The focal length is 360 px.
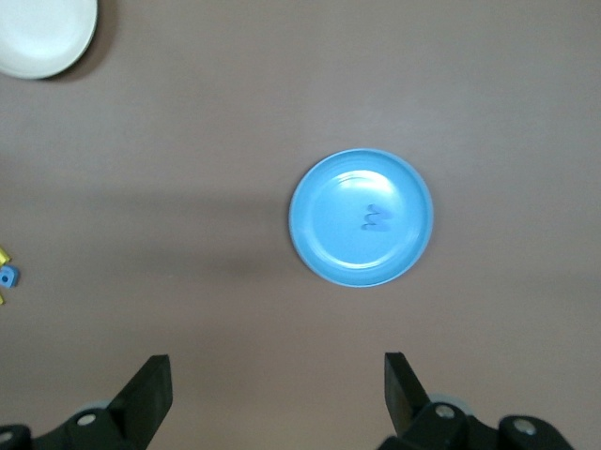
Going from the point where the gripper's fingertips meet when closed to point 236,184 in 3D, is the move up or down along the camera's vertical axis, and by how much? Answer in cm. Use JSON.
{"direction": "up", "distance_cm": 12.2}

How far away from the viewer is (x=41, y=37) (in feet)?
1.672

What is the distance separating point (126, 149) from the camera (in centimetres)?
53.4

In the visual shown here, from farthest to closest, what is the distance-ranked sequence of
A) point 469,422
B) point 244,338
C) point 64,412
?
point 64,412 > point 244,338 > point 469,422

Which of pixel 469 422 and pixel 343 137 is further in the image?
pixel 343 137

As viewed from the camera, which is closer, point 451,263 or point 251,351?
point 451,263

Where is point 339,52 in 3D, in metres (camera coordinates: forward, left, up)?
(0.497, -0.051, 0.241)

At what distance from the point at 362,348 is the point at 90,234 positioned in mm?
458

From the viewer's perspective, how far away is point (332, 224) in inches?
20.85

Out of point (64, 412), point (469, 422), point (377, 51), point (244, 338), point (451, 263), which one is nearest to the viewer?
point (469, 422)

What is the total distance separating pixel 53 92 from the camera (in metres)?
0.525

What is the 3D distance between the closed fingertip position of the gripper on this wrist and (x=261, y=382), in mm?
467

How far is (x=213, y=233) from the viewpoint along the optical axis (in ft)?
1.798

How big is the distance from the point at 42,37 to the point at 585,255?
83.9 centimetres

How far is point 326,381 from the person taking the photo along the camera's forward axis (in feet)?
1.900

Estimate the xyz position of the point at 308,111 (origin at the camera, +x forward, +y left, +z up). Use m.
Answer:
(0.512, -0.008, 0.163)

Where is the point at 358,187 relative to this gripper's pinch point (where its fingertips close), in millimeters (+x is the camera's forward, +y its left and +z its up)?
(356, -90, 116)

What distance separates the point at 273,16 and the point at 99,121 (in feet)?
0.964

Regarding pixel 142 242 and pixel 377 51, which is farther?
pixel 142 242

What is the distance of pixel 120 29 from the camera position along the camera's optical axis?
50.7 centimetres

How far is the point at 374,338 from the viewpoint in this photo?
1.846 ft

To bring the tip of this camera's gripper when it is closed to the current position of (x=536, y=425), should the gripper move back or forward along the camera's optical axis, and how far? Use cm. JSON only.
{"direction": "back", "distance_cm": 7.0}

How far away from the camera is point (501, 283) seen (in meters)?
0.538

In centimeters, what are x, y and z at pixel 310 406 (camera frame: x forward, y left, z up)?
(58.8, -1.3, -29.3)

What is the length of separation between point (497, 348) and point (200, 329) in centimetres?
46.3

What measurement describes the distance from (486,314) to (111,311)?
0.586 meters

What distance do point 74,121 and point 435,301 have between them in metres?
0.600
